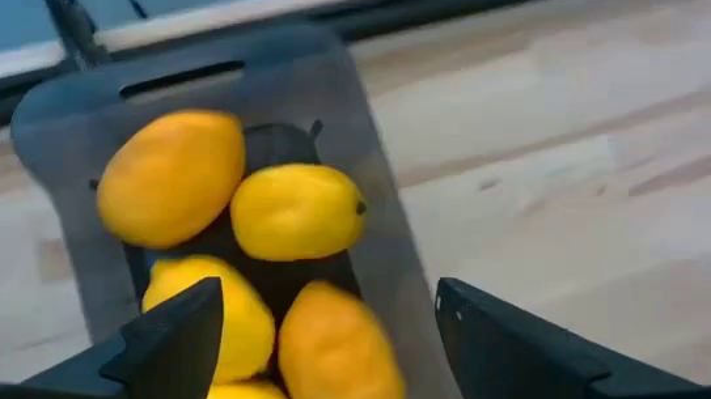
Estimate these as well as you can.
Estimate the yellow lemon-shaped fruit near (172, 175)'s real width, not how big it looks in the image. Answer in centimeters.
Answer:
about 5.3 cm
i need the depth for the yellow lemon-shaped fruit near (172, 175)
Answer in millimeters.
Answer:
about 191 mm
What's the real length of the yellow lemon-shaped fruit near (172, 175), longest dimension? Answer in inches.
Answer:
about 3.1 in
